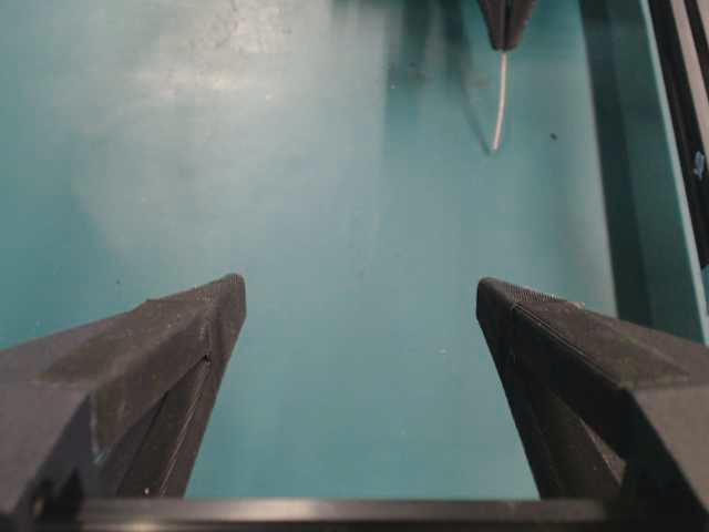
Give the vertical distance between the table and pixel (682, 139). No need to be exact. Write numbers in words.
twenty-two millimetres
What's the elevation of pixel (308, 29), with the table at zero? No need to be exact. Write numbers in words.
zero millimetres
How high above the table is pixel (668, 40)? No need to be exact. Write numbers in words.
twenty-three millimetres
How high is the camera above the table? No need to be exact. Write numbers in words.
two hundred thirty-nine millimetres
